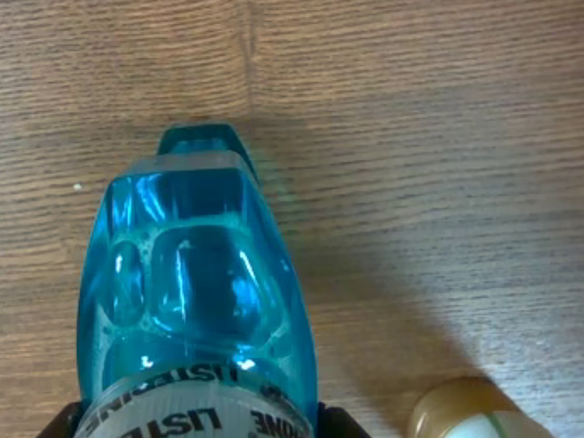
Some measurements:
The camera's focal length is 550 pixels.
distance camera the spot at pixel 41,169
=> Around 196 millimeters.
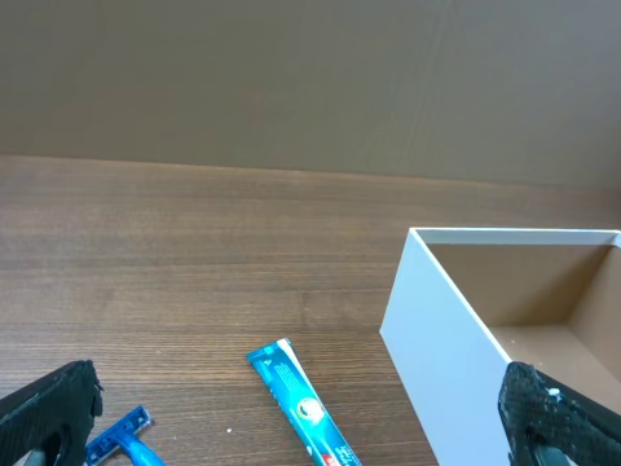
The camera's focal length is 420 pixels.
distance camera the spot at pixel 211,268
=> Around 399 millimeters.
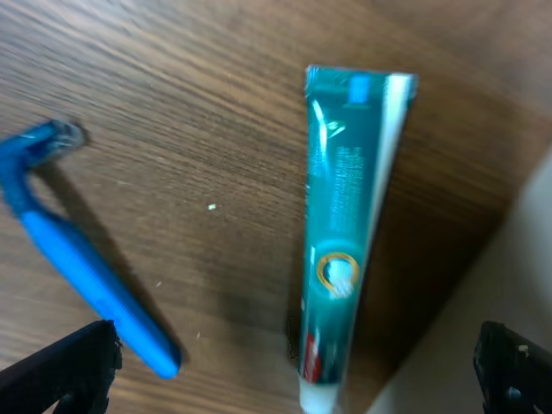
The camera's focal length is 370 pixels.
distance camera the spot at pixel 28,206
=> Around 123 millimeters.
